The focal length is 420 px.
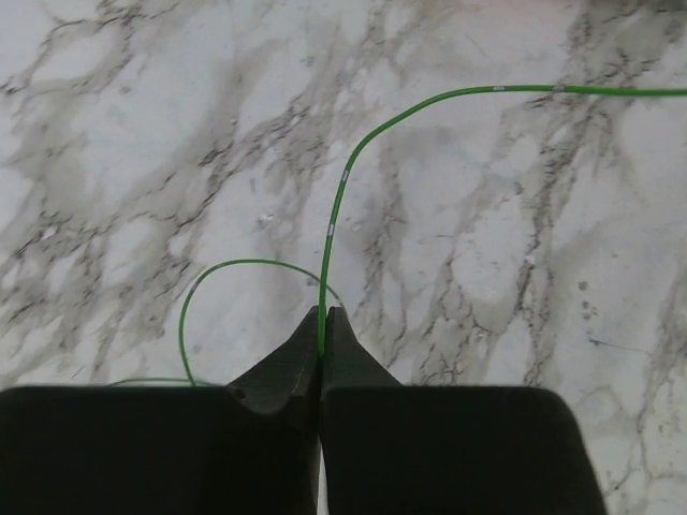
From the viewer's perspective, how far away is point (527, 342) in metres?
0.26

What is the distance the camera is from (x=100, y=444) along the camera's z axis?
0.03 m

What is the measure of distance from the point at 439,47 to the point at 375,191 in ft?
0.32

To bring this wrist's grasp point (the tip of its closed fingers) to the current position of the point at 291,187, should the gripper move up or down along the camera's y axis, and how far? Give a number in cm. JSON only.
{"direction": "up", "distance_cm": 6.3}

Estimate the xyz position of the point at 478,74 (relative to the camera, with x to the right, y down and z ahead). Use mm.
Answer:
(81, -116, 258)

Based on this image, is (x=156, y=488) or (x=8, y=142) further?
(x=8, y=142)

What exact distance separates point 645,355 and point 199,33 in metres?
0.34

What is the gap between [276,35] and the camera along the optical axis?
9.70 inches

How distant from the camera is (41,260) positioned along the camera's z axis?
9.04 inches

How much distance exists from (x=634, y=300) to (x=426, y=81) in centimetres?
19.0

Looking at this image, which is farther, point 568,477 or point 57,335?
point 57,335

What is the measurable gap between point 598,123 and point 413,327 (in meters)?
0.18

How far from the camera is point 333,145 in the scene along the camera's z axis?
9.75 inches

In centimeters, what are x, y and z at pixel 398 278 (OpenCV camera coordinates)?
(3.0, 0.9, 24.9)

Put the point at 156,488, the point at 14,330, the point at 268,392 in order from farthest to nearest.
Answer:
the point at 14,330 → the point at 268,392 → the point at 156,488

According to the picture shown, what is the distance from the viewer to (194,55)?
0.792 feet

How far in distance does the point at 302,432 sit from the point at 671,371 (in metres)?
0.31

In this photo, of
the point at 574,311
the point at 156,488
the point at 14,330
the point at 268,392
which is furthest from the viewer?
the point at 574,311

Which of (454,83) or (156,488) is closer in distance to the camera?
(156,488)

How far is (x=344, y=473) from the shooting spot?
1.16 inches

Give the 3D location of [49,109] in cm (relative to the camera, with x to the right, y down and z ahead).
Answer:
(-16.6, -8.5, 23.3)

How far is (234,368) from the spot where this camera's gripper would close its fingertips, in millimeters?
112

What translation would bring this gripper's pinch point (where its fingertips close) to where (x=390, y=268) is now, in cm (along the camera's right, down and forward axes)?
(3.2, -1.5, 9.9)

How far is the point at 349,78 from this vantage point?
0.25 meters

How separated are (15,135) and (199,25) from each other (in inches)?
4.70

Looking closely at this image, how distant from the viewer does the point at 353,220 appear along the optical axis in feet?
0.81

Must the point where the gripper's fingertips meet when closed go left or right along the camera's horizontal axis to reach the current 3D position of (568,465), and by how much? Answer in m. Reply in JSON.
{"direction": "right", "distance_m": 0.023}
